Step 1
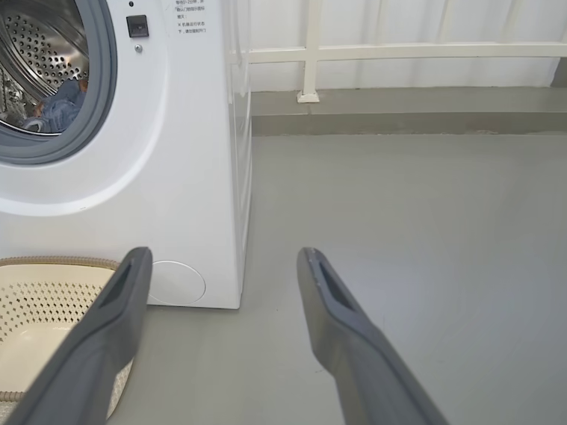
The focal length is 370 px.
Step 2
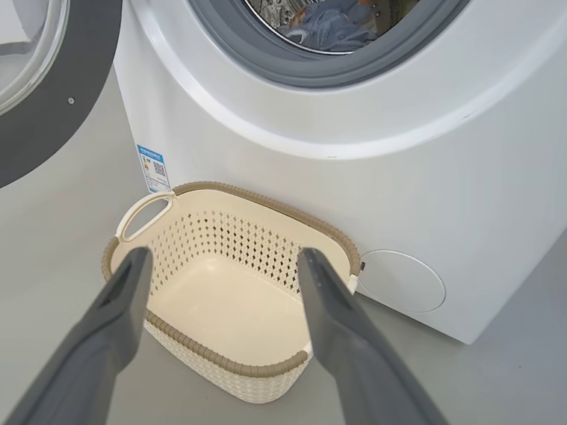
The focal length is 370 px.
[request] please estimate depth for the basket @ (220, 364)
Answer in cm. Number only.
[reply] 33.1
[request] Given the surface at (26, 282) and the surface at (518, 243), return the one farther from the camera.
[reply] surface at (26, 282)
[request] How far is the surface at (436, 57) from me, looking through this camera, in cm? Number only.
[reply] 32.4
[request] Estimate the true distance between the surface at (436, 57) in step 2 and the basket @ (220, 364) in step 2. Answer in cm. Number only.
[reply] 32.6
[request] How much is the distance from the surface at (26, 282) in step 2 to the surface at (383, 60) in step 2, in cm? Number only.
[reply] 58.6
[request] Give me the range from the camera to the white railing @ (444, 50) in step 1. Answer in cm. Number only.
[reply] 115.6
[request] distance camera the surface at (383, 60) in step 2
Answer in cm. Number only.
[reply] 34.3
